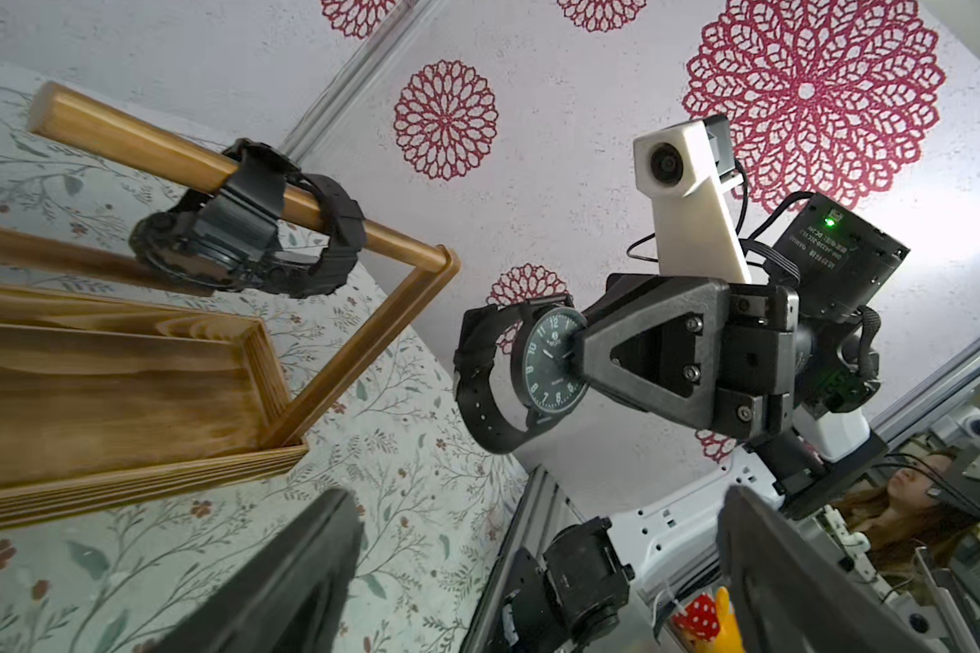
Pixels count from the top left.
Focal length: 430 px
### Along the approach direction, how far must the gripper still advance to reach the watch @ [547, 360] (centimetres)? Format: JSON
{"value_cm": 6.9}

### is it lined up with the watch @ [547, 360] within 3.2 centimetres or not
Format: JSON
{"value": true}

